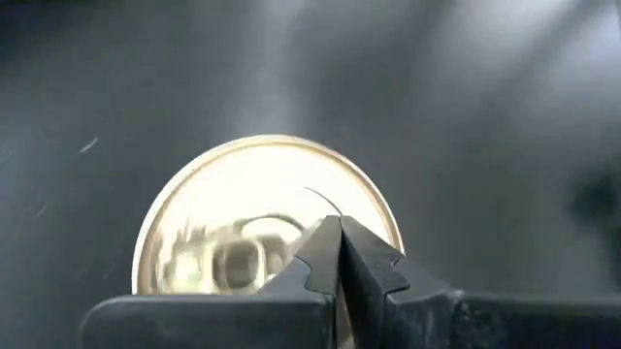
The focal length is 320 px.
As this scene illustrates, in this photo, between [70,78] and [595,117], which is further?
[595,117]

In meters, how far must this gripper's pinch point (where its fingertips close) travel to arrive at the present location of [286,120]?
0.068

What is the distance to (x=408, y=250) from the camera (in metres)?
0.152

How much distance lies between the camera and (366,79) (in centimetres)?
16.9

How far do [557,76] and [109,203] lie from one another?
268 millimetres

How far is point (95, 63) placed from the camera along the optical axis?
5.46 inches

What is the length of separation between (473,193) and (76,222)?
0.186 meters

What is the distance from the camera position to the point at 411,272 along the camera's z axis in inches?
2.64

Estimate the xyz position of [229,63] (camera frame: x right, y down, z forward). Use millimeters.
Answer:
(-41, -56, 153)

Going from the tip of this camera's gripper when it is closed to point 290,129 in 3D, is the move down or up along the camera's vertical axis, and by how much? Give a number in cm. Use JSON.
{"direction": "up", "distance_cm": 4.2}

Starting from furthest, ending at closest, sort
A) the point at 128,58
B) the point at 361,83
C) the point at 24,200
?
the point at 361,83 > the point at 128,58 > the point at 24,200

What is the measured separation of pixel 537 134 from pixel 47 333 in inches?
10.17

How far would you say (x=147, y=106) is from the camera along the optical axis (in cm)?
13.9

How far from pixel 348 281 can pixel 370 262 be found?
1.9 cm

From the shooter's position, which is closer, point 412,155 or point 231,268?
point 231,268

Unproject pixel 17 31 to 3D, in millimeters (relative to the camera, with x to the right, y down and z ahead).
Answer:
(-127, -63, 134)

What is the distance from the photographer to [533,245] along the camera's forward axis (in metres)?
0.170

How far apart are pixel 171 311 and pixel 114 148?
0.123 metres

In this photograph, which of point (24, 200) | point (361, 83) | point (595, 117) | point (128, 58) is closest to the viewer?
point (24, 200)

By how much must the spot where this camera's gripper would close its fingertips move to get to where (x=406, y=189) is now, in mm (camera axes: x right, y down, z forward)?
(37, -13, 50)

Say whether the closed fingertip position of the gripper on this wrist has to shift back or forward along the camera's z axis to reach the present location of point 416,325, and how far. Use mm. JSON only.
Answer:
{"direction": "back", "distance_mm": 63}

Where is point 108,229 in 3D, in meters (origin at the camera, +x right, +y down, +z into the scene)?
(-0.082, 0.021, 0.125)

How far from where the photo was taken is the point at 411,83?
0.175 m

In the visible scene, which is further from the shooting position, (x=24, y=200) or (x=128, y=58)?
(x=128, y=58)

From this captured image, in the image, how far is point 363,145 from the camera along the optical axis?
15.9 cm

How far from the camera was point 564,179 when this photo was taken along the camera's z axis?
0.186 metres

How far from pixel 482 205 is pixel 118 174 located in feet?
0.581
